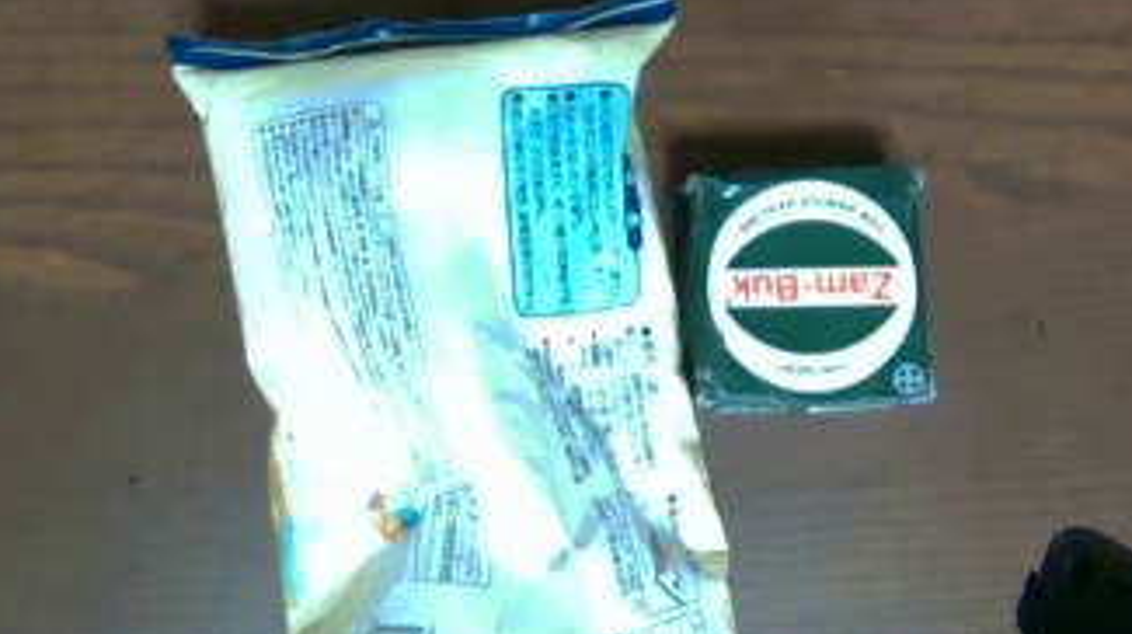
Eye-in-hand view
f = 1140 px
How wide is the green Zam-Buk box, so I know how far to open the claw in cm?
approximately 6.2 cm
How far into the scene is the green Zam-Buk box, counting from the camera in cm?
approximately 29.7 cm
